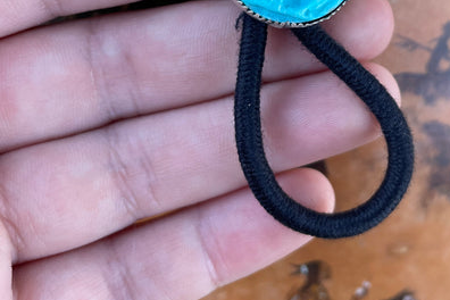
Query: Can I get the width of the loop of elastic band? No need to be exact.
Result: 26 mm.
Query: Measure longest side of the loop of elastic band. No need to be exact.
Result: 39 mm.
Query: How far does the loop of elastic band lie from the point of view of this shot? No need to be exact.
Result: 180 mm.
